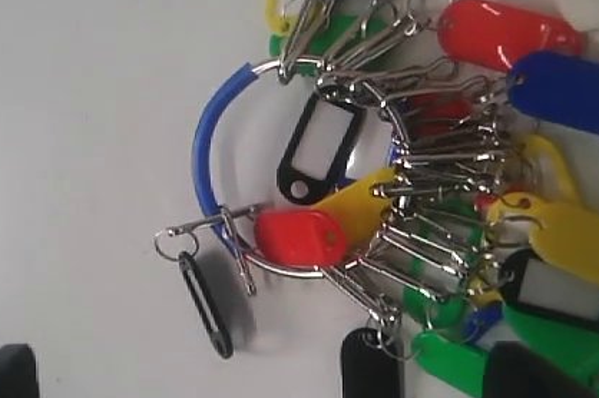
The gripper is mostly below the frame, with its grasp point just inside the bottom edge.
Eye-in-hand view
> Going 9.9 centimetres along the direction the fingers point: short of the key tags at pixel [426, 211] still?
Yes.
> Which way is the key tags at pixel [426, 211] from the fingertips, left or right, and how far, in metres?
Should be 0.059 metres right.
